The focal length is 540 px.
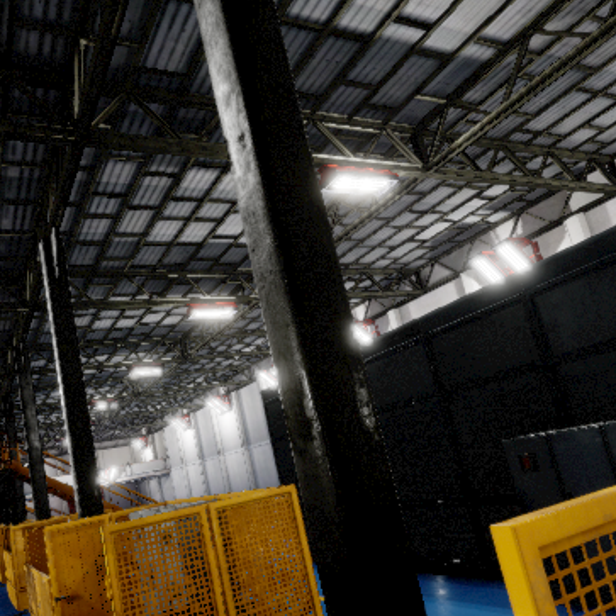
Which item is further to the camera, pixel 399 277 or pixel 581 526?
pixel 399 277

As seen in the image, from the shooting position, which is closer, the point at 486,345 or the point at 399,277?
the point at 486,345

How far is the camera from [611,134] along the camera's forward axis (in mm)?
16437

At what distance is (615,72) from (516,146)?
2.36 metres

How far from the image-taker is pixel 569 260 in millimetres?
8068

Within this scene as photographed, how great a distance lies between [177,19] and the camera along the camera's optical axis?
8.50 m

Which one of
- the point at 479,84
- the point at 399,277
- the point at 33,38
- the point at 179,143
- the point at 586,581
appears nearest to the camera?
the point at 586,581

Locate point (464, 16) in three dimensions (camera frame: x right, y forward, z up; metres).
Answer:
(2.48, 10.39, 4.81)

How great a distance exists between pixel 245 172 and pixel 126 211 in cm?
1022

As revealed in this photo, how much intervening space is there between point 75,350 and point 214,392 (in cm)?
2978

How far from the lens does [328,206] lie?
15.8 m

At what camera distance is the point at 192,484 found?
1718 inches

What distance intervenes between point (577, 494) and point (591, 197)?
13.1 meters

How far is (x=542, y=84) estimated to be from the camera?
35.5ft

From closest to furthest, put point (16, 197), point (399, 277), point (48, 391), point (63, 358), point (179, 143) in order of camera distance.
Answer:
point (179, 143) < point (63, 358) < point (16, 197) < point (399, 277) < point (48, 391)

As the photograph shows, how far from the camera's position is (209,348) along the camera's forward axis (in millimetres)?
28161

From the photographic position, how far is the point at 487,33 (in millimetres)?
10998

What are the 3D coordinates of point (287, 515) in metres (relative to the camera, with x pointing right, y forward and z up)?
(-0.22, 5.24, -2.08)

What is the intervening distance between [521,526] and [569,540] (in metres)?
0.18

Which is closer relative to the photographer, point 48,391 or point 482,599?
point 482,599

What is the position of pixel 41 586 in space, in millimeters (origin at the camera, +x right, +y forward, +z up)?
(-4438, 8001, -4643)

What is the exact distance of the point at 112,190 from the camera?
39.9ft

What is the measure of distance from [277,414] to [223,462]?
2618 cm
